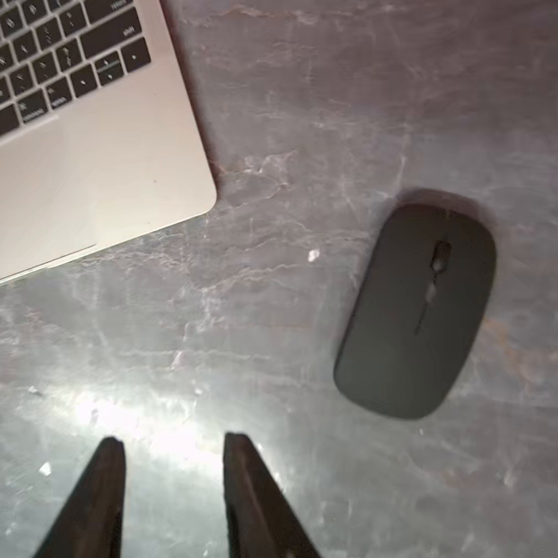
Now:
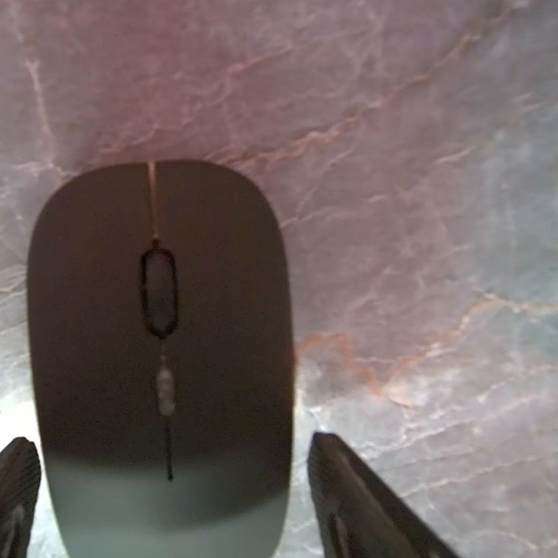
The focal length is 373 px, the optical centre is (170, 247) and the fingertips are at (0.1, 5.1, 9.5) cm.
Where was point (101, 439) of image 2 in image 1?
[392, 303]
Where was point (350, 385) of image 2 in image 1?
[499, 354]
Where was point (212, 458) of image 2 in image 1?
[438, 331]
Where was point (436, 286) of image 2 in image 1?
out of view
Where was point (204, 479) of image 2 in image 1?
[431, 338]
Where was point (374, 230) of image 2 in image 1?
[537, 280]
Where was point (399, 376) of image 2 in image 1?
[529, 362]
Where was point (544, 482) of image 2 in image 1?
out of view
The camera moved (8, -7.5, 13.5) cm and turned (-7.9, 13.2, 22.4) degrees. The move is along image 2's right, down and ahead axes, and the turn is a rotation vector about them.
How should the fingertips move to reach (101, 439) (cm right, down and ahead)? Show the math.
Match in image 1: (392, 303)
Lens distortion: small
Corrected for the turn = (392, 303) rotated by (7.9, -13.2, -22.4) degrees = (285, 185)
Disparity in y = 185 - 439 = -254 px
Pixels from centre = 185 - 247 = -62 px
Depth = (focal length · move down - pixels from centre · move ahead) / disparity = (373 · (-7.5) - (-62) · 13.5) / (-254) = (-2797.5 - (-837)) / (-254) = -1960.5 / (-254) = 7.7 cm
Right of the camera ≈ -1.4 cm
Down from the camera ≈ 3.7 cm
From the fingertips = (right, down, depth) - fingertips = (-1.4, 3.7, 7.7) - (0.1, 5.1, 9.5) = (-1.5, -1.4, -1.8) cm
Would closing now pinch that exact spot? no
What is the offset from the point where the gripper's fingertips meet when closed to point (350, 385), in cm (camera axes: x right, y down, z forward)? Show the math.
Match in image 1: (499, 354)
Lens distortion: small
Corrected for the turn = (499, 354) rotated by (7.9, -13.2, -22.4) degrees = (374, 193)
Disparity in y = 193 - 385 = -192 px
Pixels from centre = 193 - 247 = -54 px
Depth = (focal length · move down - pixels from centre · move ahead) / disparity = (373 · (-7.5) - (-54) · 13.5) / (-192) = (-2797.5 - (-729)) / (-192) = -2068.5 / (-192) = 10.8 cm
Right of the camera ≈ 5.2 cm
Down from the camera ≈ 3.7 cm
From the fingertips = (right, down, depth) - fingertips = (5.2, 3.7, 10.8) - (0.1, 5.1, 9.5) = (5.1, -1.4, 1.3) cm
Would closing now pinch that exact spot? no
